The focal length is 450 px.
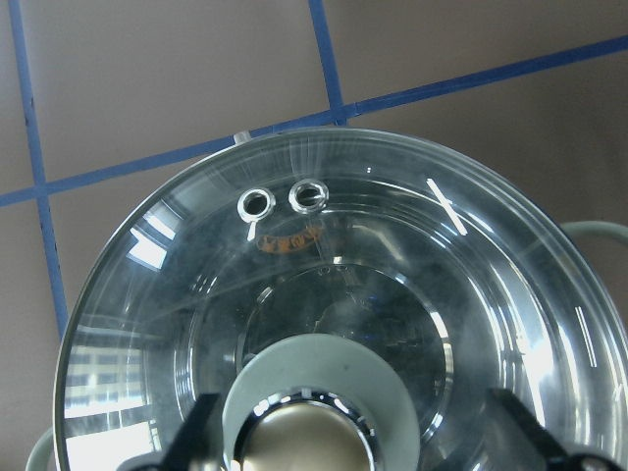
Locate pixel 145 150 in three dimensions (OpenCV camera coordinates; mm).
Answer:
(-135, -63, 350)

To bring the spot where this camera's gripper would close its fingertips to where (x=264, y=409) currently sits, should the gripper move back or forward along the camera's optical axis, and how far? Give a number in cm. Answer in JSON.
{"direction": "back", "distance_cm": 2.6}

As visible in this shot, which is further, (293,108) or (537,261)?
(293,108)

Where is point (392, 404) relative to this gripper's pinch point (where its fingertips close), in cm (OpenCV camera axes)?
(1.3, -0.4, -1.2)

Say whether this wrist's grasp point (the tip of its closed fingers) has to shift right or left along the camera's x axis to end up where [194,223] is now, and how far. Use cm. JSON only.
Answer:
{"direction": "left", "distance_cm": 6.7}

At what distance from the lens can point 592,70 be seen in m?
0.314

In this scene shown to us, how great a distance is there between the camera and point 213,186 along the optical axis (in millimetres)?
200

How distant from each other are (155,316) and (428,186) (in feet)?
0.447

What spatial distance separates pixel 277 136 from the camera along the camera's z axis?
19.0 cm

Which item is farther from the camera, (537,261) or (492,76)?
(492,76)

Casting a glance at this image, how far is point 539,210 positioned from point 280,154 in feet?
0.350

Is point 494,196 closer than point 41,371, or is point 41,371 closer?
point 494,196

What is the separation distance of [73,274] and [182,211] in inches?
7.93

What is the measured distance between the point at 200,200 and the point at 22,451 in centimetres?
29.1

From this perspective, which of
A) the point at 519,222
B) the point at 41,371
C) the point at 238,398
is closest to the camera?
the point at 238,398

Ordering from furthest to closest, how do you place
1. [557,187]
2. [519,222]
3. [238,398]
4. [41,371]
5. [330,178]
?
[41,371]
[557,187]
[330,178]
[519,222]
[238,398]

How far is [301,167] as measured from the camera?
0.199 metres

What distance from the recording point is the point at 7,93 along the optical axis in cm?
36.8

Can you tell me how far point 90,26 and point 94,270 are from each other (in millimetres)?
260

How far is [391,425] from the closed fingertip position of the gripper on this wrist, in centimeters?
1.9

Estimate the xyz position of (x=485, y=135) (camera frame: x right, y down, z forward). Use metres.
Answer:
(0.117, -0.068, 0.320)

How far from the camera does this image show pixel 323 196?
20.4 cm

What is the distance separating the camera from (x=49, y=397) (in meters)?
0.345

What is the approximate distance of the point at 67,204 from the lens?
35.5cm

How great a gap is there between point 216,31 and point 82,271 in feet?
0.695

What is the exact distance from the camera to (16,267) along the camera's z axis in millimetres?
357

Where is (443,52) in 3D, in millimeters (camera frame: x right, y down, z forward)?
(89, -130, 327)
